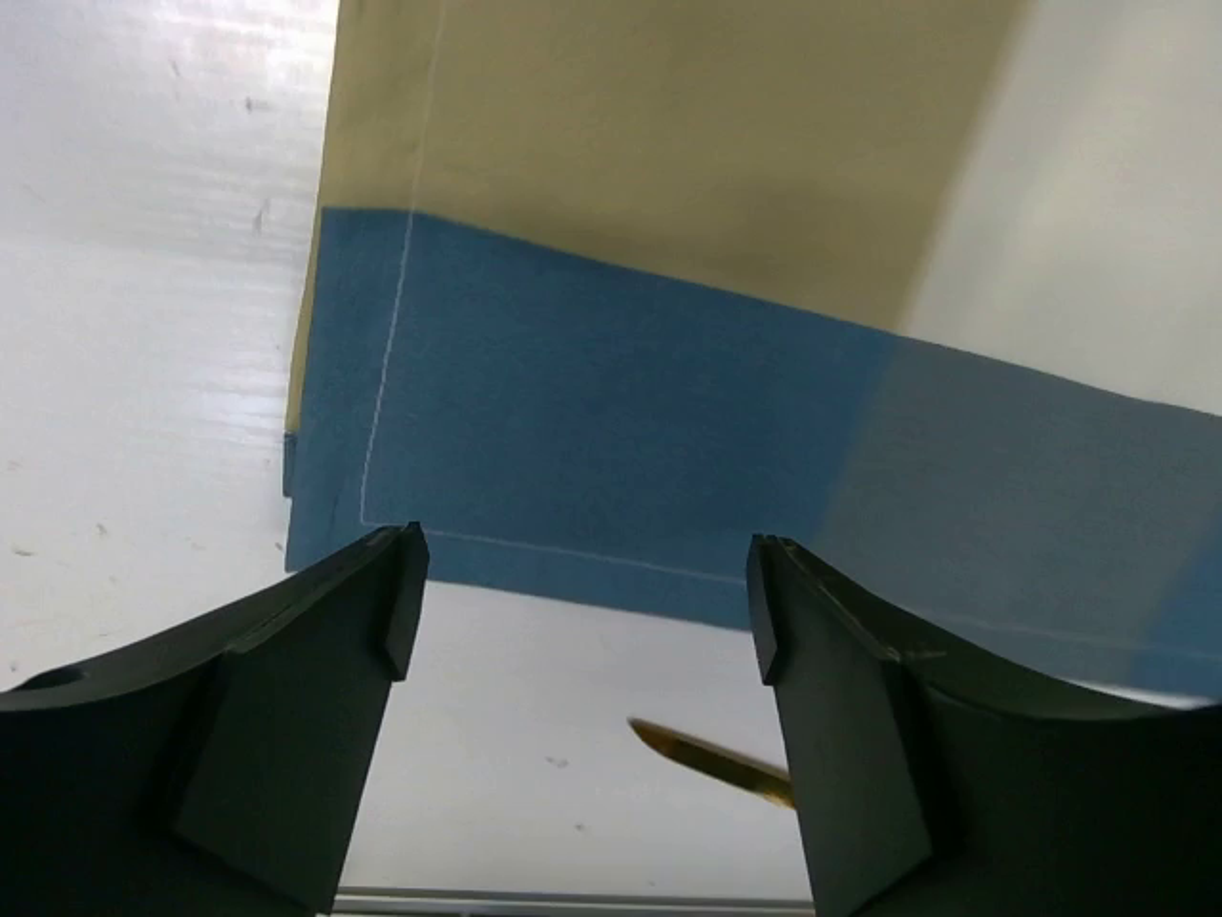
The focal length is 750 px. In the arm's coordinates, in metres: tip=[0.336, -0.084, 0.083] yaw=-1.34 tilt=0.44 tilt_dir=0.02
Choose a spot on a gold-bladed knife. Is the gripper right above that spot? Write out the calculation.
Gold-bladed knife: at (707, 759)
Where the gripper would land: (567, 411)
Offset right in the image ≈ 0.051 m
Offset up in the image ≈ -0.149 m
Image right, in the arm's axes = (cos(yaw), sin(yaw)) = (cos(-1.34), sin(-1.34)) = (0.229, -0.973)
Image up, in the arm's axes = (-sin(yaw), cos(yaw)) = (0.973, 0.229)
Move = offset right · image right + offset up · image up = 0.051 · (0.229, -0.973) + (-0.149) · (0.973, 0.229) = (-0.133, -0.084) m
New position = tip + move = (0.336, -0.084) + (-0.133, -0.084) = (0.203, -0.168) m
Length of the move = √((-0.133)² + (-0.084)²) = 0.157 m
Lined up (within 0.02 m)? 0.157 ≥ 0.02, so no
